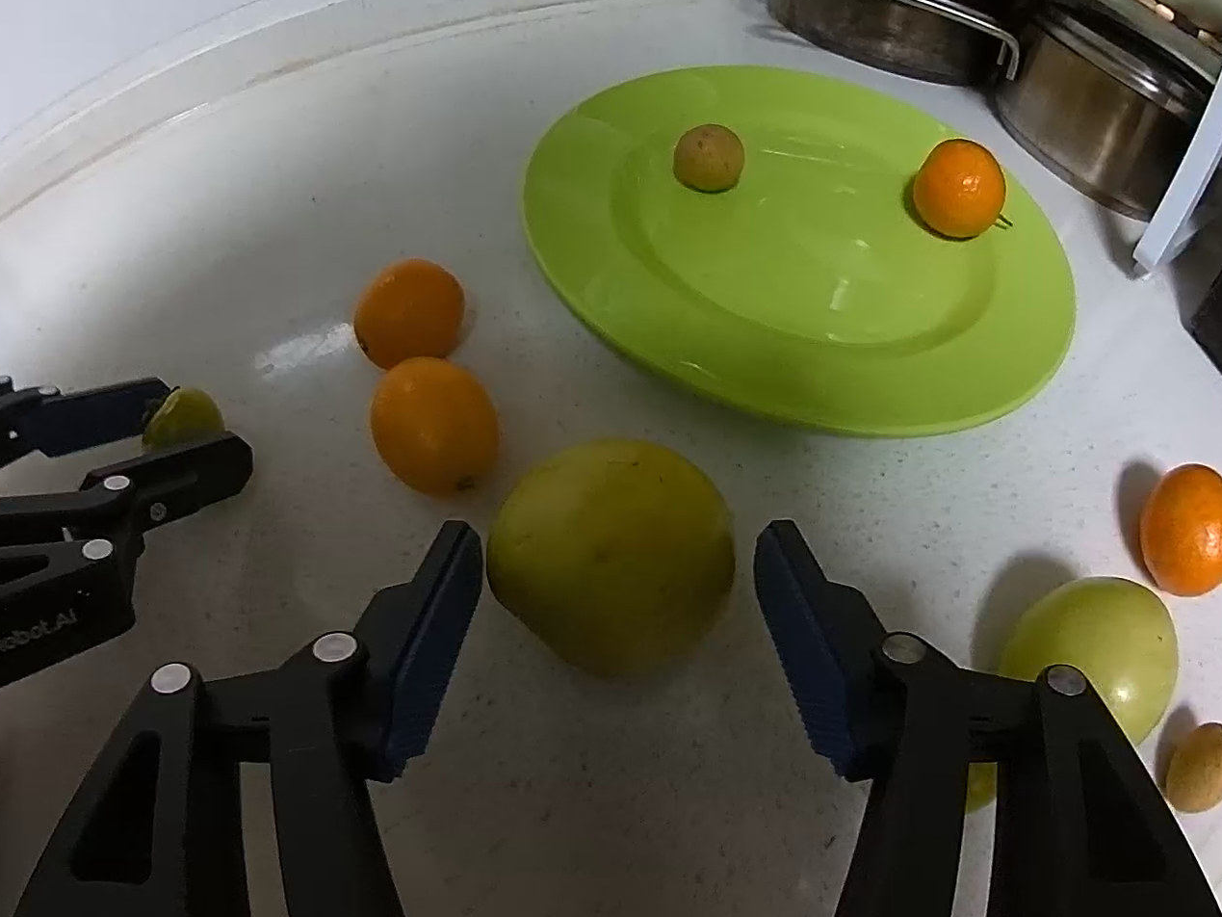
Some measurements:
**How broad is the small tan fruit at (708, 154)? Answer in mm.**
28 millimeters

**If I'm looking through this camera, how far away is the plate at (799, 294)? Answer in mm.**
193 millimeters

